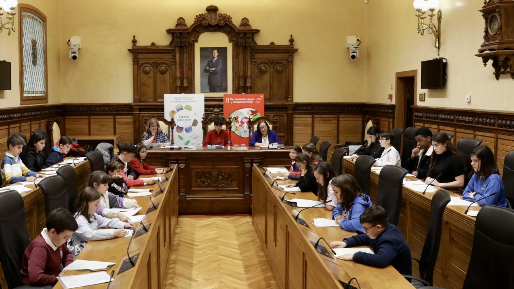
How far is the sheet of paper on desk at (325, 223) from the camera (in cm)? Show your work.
Opposite edges: (312, 223), (338, 223)
Real size ~ 21.0 cm
Size in the image = 338 - 312 = 26 px
Focal length ~ 570 px
Distance = focal length * real size / size in the image = 570 * 21.0 / 26 = 460.4 cm
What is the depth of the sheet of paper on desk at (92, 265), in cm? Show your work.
Opposite edges: (68, 264), (112, 265)
Real size ~ 26.9 cm
Size in the image = sqrt((112 - 68)**2 + (265 - 264)**2) = 44 px
Distance = focal length * real size / size in the image = 570 * 26.9 / 44 = 348.5 cm
